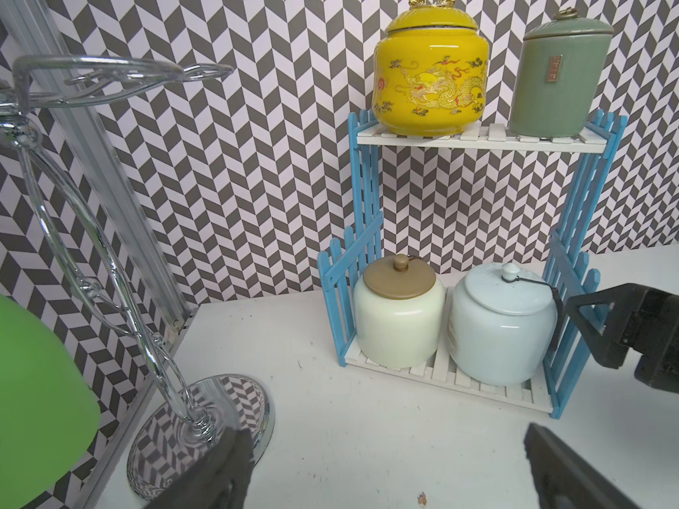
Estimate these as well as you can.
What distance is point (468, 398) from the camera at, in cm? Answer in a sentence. The z-distance from the camera to point (468, 398) is 34.8 centimetres.
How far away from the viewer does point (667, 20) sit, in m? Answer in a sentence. The camera sees point (667, 20) at a depth of 0.426 metres.
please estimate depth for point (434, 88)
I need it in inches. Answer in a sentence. The z-distance from the camera to point (434, 88) is 10.6 inches.
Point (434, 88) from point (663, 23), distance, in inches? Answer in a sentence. Going straight from point (434, 88) to point (663, 23) covers 20.3 inches.
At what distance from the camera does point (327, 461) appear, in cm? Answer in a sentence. From where the picture was taken, point (327, 461) is about 31.3 centimetres away.
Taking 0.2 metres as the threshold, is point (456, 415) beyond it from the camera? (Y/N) Y
